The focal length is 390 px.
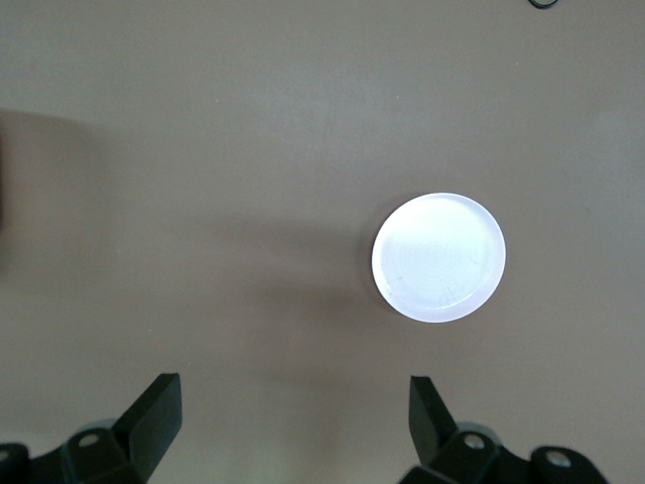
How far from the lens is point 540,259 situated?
0.559 m

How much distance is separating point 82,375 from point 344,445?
1.404 ft

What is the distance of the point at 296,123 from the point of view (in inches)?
20.79

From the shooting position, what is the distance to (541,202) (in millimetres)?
543

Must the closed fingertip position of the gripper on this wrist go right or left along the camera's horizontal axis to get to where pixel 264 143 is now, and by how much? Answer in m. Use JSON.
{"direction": "left", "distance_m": 0.072}

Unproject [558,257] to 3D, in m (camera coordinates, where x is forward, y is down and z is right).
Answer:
(0.558, 0.020, 0.337)

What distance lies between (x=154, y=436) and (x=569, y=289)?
60.5cm

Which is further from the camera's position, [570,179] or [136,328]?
[136,328]

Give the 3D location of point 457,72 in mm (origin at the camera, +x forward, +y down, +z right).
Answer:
(512, -227, 175)

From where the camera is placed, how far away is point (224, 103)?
524mm

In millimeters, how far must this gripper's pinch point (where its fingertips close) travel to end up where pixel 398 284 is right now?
415

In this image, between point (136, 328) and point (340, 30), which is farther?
point (136, 328)

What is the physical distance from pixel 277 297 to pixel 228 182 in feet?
0.595

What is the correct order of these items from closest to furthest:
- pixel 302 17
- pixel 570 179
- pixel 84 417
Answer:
1. pixel 302 17
2. pixel 570 179
3. pixel 84 417

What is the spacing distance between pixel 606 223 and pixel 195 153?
0.586 metres

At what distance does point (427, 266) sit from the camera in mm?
557

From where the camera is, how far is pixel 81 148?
21.21 inches

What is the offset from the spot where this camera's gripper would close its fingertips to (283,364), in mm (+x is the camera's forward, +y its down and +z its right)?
(433, 125, -52)

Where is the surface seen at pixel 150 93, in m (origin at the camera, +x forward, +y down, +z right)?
(0.523, -0.203, -0.235)

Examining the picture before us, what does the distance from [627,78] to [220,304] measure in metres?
0.638

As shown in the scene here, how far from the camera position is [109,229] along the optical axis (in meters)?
0.560

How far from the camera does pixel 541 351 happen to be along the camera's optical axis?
586mm

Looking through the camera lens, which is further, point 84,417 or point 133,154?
point 84,417

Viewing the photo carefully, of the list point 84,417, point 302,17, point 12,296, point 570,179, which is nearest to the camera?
point 302,17

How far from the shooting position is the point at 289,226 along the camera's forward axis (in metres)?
0.555

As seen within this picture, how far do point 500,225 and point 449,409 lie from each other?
29.7cm

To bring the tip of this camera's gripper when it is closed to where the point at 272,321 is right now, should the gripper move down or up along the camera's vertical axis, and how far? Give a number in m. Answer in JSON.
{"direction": "down", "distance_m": 0.056}
